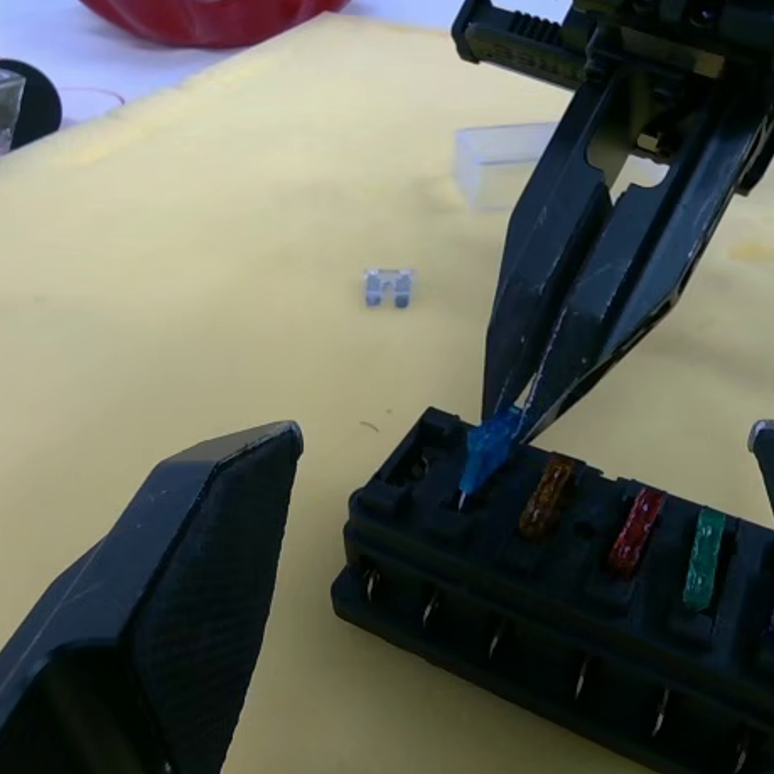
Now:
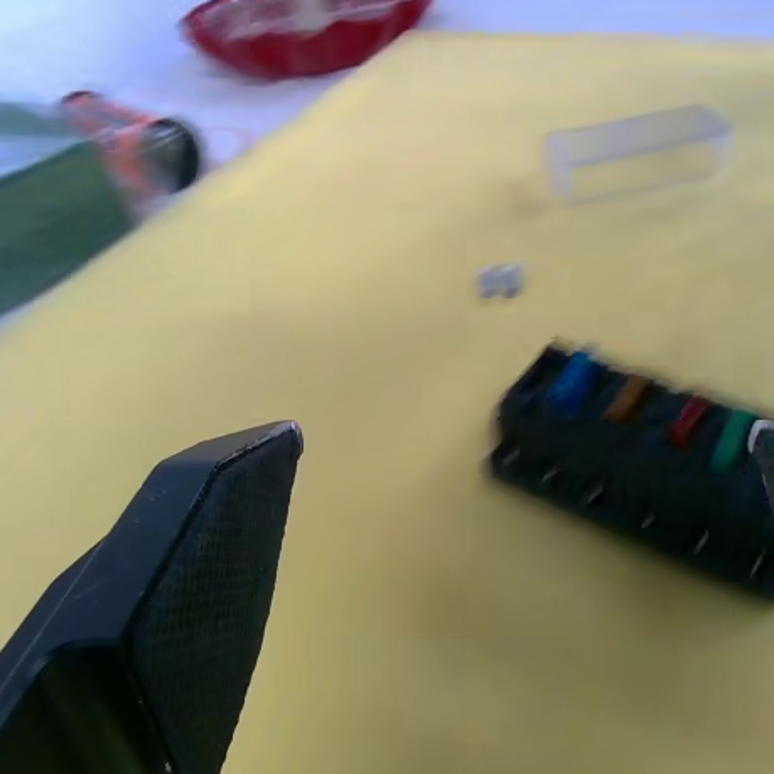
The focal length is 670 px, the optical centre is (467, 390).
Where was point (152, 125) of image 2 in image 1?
out of view
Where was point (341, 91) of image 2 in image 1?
[244, 67]
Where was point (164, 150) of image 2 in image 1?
[4, 97]
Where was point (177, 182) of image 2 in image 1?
[15, 136]
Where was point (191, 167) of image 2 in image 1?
[40, 125]
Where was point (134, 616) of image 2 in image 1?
on the gripper
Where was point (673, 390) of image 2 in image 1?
[610, 476]
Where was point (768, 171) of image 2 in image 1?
hidden
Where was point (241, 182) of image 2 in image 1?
[102, 151]
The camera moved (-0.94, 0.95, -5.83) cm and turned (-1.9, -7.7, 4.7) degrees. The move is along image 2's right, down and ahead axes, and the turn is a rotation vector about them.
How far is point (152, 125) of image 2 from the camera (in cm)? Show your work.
Same point in image 1: out of view, so can't triangulate
Depth ~ 41.6 cm
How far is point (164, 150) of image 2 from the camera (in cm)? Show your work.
Same point in image 1: (4, 97)
Lens distortion: too large to triangulate
Depth ~ 41.5 cm
